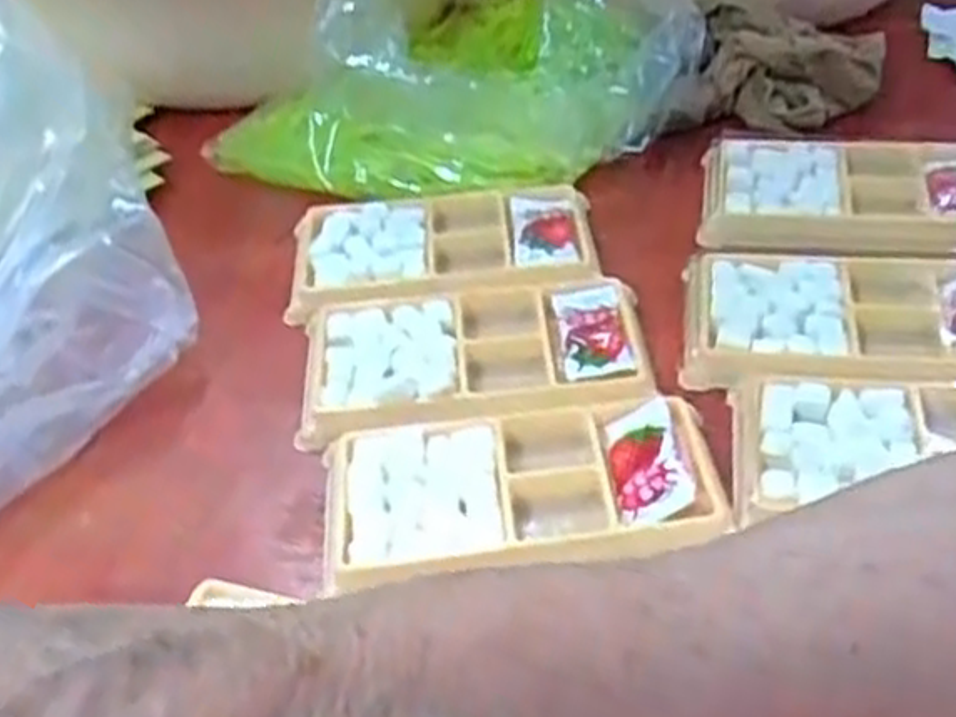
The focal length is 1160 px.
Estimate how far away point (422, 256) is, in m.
0.517
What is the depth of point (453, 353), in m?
0.455
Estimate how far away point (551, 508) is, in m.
0.392
